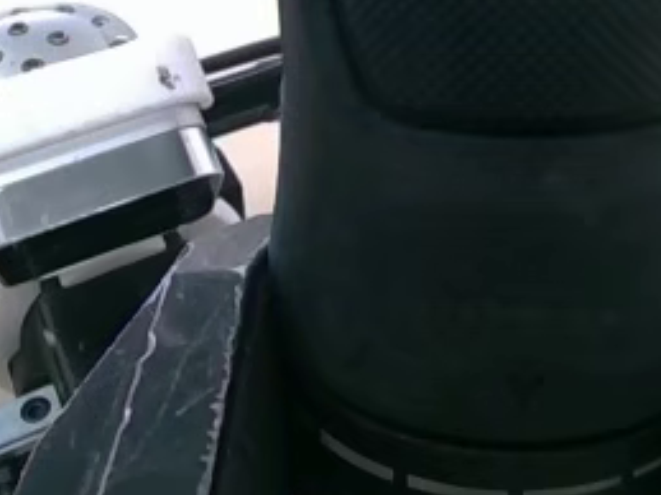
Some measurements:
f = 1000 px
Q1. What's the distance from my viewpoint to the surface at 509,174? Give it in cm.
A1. Around 6 cm

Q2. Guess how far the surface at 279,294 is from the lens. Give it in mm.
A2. Around 80 mm

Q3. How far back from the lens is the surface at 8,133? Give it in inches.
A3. Around 7 in

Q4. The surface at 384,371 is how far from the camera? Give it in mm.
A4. Around 74 mm

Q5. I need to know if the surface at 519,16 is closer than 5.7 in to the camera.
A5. Yes

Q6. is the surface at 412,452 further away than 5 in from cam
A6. No

